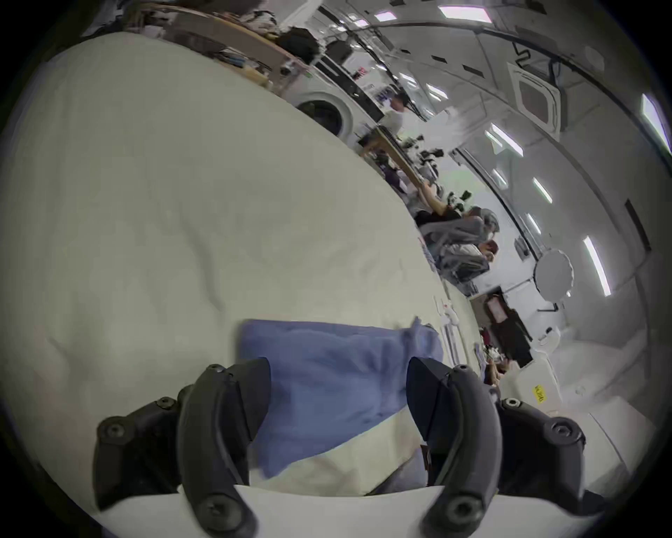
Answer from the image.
- Estimate the distance between the camera and the surface at (419, 287). [centimetres] Format: JSON
- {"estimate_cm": 60.8}
- Need depth of the surface at (403, 167) from the camera. [centimetres] Format: JSON
- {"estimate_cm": 141.8}
- Roughly how far is the surface at (246, 148) from the surface at (419, 287) in the actual scene in centimetres? Format: JSON
- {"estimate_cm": 59.9}
